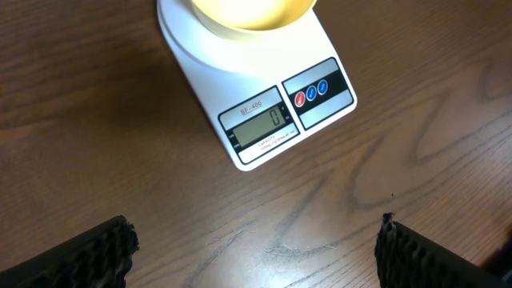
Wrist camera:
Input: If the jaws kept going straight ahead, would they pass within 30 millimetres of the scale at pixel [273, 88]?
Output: Yes.
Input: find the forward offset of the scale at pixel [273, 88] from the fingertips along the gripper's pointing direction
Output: About 18.6 centimetres, forward only.
